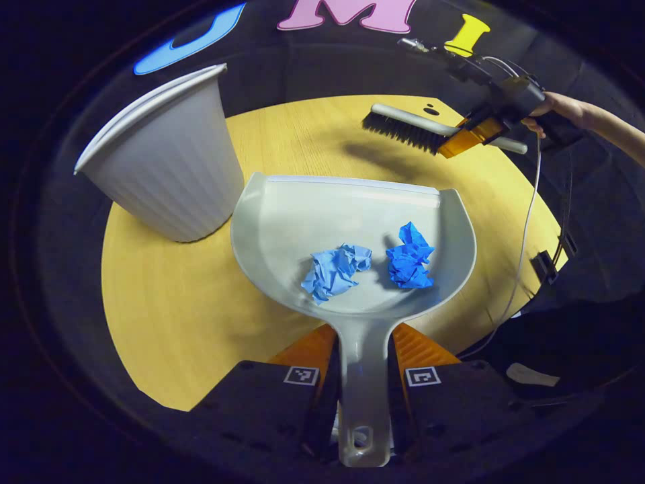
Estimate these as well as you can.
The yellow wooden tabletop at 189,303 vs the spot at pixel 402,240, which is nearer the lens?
spot at pixel 402,240

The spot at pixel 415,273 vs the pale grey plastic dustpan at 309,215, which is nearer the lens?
spot at pixel 415,273

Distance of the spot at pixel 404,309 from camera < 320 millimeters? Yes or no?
yes

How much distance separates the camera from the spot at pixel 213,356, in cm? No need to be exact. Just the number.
17

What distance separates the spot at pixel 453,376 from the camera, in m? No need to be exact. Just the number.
0.06

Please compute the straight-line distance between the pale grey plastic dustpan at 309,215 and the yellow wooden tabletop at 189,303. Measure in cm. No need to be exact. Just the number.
17

